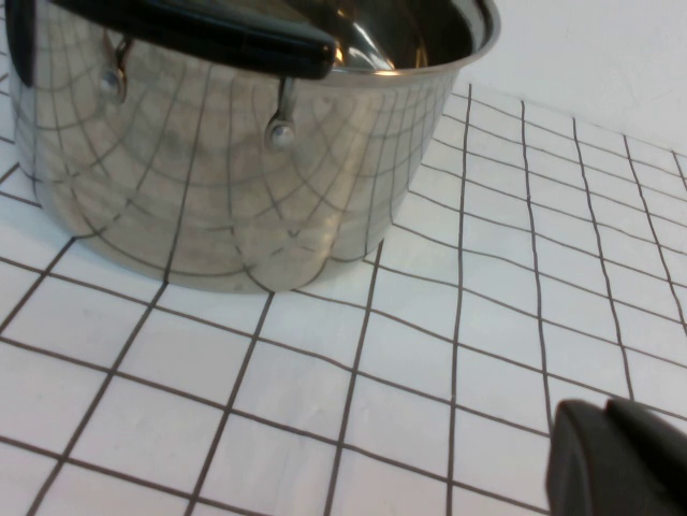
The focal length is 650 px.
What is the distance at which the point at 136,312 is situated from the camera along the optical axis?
0.284 m

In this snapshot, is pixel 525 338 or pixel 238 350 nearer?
pixel 238 350

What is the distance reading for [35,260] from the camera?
0.287 m

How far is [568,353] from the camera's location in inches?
13.78

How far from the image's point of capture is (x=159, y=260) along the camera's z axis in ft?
0.955

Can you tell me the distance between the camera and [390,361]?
30.7cm

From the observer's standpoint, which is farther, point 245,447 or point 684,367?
point 684,367

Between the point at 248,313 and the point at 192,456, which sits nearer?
the point at 192,456

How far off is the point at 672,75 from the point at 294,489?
47.0 centimetres

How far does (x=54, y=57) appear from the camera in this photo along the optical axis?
0.242 meters

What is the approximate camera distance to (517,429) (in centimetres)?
30.2

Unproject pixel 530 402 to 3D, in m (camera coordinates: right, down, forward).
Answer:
(0.092, 0.063, 0.316)

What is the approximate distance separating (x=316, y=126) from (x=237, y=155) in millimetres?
31

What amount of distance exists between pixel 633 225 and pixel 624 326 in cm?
11.5

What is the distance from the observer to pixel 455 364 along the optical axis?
1.046 ft

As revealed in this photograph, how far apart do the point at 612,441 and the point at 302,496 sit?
0.555 feet

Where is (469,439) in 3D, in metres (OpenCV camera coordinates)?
(0.057, 0.074, 0.290)

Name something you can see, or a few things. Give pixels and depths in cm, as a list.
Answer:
- steel pot (227, 141): 24.0 cm
